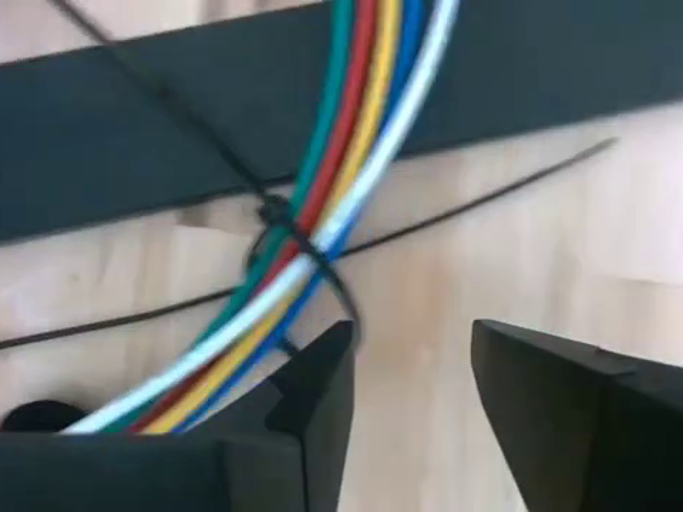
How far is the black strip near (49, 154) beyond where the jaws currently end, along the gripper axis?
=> 4.5 centimeters
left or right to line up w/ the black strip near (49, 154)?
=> Left
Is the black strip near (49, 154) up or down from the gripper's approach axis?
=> Up
